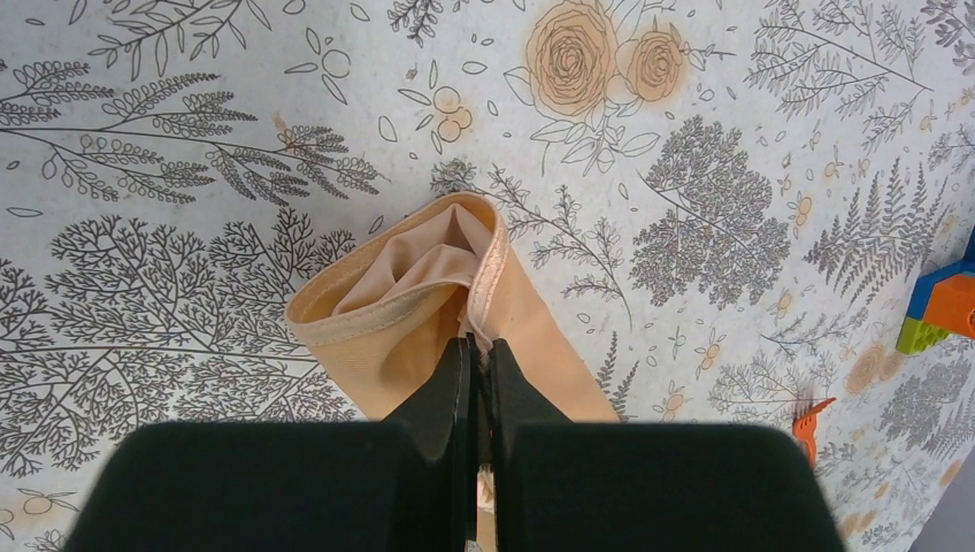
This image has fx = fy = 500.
How far is the orange utensil from the end of the gripper fingers?
12.9in
